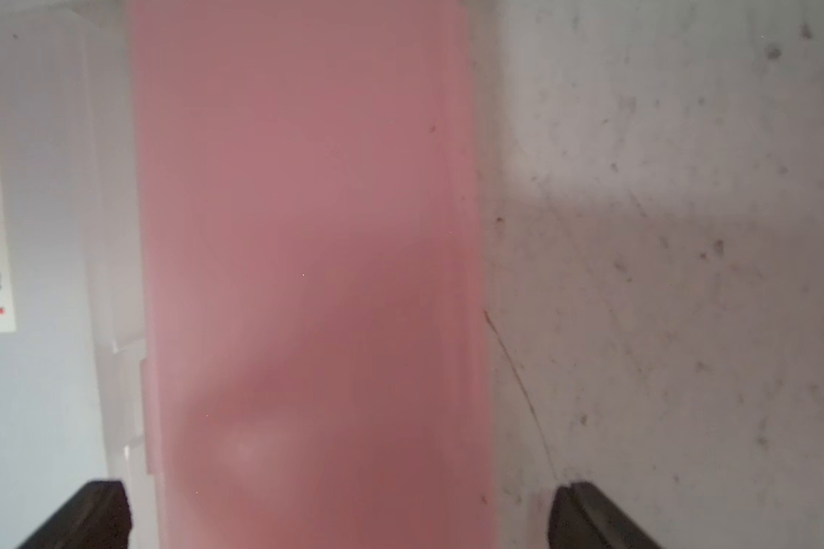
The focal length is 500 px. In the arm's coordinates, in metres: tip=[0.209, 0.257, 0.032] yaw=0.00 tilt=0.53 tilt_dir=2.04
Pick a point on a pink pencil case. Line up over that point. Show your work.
Pink pencil case: pixel (301, 171)
Where the gripper would land: (369, 488)
Error right in the image ~ -0.016 m
Error up in the image ~ 0.062 m
Image right, in the arm's axes = (cos(yaw), sin(yaw)) = (cos(0.00), sin(0.00)) = (1.000, 0.000)
Image up, in the arm's axes = (-sin(yaw), cos(yaw)) = (0.000, 1.000)
Move = error right * image right + error up * image up = -0.016 * (1.000, 0.000) + 0.062 * (0.000, 1.000) = (-0.016, 0.062) m
Goal = tip + move = (0.209, 0.257) + (-0.016, 0.062) = (0.193, 0.319) m
Distance to move = sqrt((-0.016)**2 + 0.062**2) = 0.064 m
Lined up before the move (within 0.02 m)? 0.064 >= 0.02, so no
